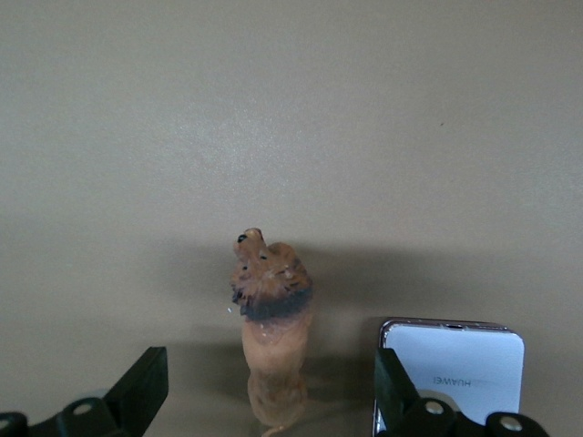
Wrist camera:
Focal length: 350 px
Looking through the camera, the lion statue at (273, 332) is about 14.5 cm away.
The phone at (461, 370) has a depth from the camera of 18.8 cm.
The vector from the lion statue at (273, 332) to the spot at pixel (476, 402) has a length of 12.7 cm.
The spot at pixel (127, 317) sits 20.7 cm from the camera.
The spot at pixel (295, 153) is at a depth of 19.9 cm.
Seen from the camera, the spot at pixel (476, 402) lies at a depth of 18.9 cm.
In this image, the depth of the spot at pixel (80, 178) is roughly 20.3 cm.
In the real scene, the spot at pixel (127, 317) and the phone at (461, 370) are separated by 19.1 cm, point to point.
